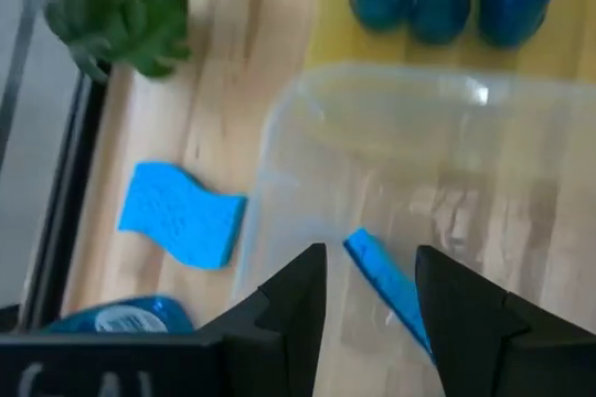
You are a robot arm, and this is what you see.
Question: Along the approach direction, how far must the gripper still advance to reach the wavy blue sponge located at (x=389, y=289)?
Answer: 82 millimeters from the fingertips.

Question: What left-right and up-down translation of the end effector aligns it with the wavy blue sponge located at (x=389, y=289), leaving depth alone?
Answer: 15 millimeters right and 64 millimeters down, roughly.

